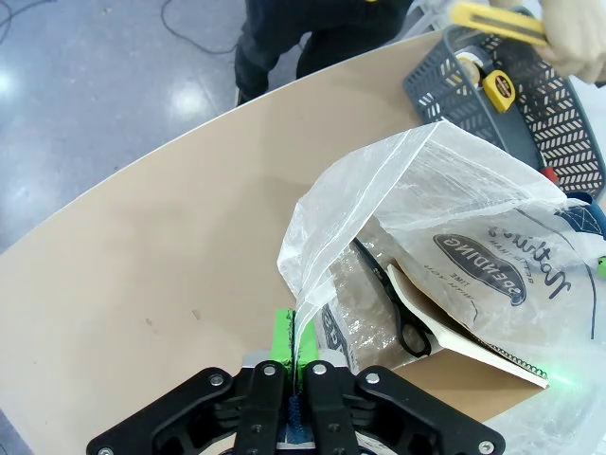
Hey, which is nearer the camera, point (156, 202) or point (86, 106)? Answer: point (156, 202)
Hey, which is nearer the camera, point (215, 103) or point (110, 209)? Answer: point (110, 209)
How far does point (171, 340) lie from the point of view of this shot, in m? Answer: 0.375 meters
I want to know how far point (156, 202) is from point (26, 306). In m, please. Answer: 0.231 meters
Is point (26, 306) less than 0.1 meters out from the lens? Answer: no
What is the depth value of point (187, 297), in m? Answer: 0.380 meters
